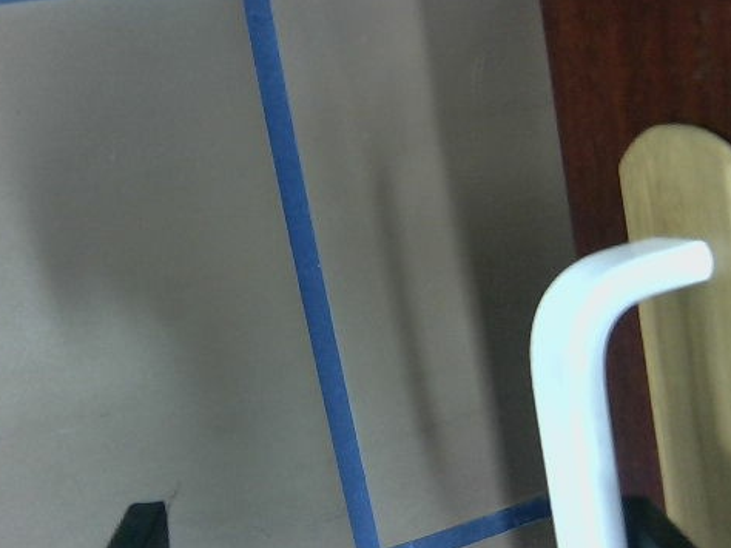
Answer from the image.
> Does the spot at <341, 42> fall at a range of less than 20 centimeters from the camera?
No.
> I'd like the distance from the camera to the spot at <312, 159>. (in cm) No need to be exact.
Maybe 27 centimeters.
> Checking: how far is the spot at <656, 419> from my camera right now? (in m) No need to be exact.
Around 0.16 meters.
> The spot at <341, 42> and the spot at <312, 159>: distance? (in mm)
45 millimeters
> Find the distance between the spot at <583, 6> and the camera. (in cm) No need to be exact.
I'd say 16 centimeters.
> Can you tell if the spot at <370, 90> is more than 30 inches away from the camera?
No.
